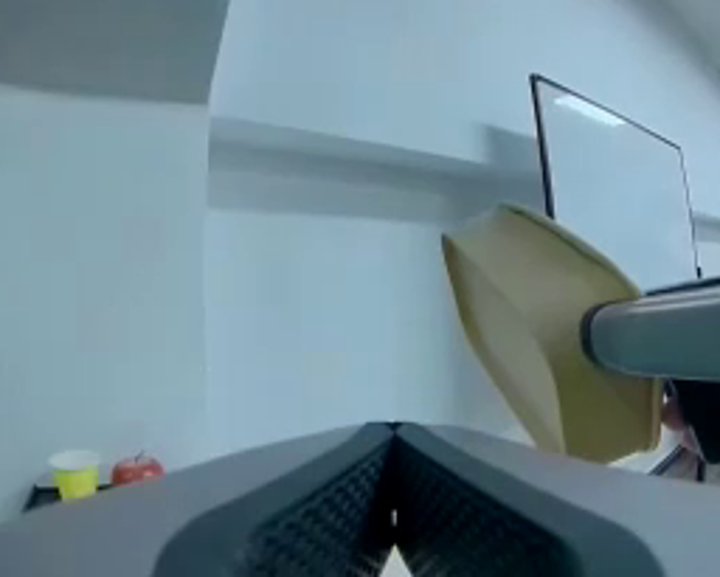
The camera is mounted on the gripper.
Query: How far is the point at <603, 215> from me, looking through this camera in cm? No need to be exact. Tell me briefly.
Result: Around 113 centimetres.
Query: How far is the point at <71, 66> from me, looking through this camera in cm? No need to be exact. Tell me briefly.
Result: Around 57 centimetres.
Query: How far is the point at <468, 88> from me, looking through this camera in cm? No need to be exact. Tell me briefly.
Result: Around 108 centimetres.
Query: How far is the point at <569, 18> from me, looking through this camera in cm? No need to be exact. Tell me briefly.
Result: Around 135 centimetres.
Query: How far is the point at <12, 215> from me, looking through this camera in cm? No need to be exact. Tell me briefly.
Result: Around 57 centimetres.
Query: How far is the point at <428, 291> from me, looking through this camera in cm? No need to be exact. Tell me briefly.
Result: Around 116 centimetres.
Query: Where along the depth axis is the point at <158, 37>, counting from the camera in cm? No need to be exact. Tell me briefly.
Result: 59 centimetres.
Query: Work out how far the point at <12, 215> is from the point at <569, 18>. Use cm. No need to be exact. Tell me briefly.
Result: 187 centimetres or so.
